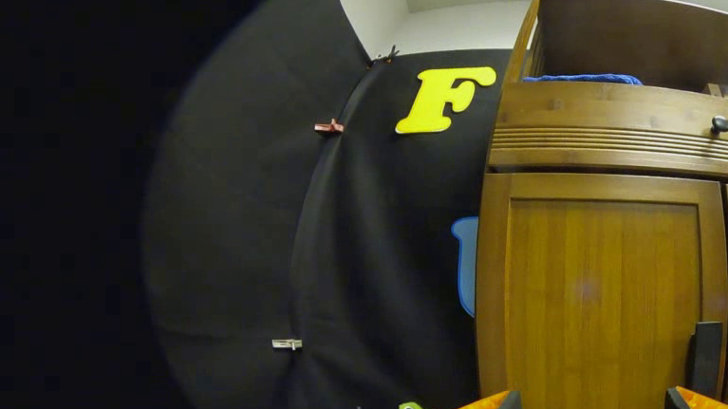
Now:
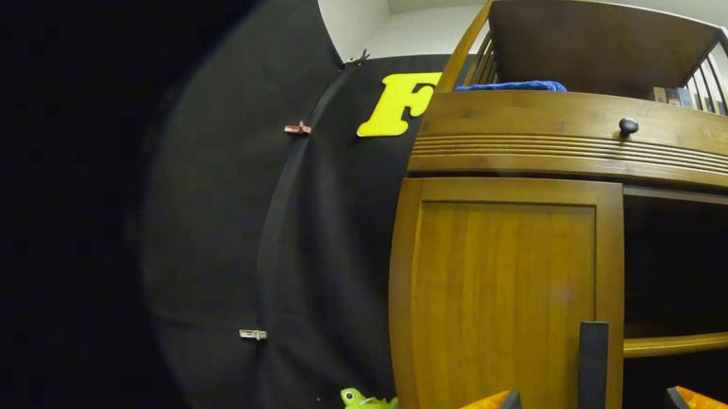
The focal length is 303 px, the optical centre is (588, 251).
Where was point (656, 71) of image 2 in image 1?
[707, 68]
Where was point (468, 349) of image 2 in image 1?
[569, 359]
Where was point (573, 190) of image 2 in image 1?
[674, 187]
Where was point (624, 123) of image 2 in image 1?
[715, 120]
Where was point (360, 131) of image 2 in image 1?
[398, 128]
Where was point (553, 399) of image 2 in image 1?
[656, 404]
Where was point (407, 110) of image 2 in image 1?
[449, 106]
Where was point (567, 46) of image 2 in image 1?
[619, 41]
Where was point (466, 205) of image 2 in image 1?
[562, 203]
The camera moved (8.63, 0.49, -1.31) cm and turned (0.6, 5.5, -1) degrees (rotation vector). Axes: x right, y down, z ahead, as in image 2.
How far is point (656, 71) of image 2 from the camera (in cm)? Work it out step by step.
In image 1: (707, 68)
Lens distortion: too large to triangulate
Depth by eye ~ 71.5 cm
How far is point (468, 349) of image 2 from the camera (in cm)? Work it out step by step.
In image 1: (569, 359)
Lens distortion: too large to triangulate
Depth by eye ~ 31.2 cm
